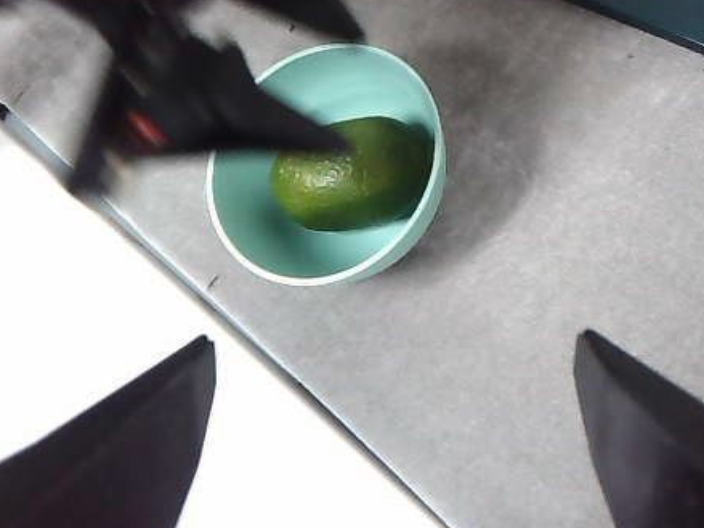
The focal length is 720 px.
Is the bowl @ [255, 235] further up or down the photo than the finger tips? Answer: Up
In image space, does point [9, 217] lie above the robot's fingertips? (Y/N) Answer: Y
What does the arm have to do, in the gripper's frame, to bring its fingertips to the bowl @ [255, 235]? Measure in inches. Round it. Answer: Left by 3 inches, down by 3 inches and forward by 9 inches
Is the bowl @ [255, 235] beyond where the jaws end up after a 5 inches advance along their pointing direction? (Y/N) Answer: Y
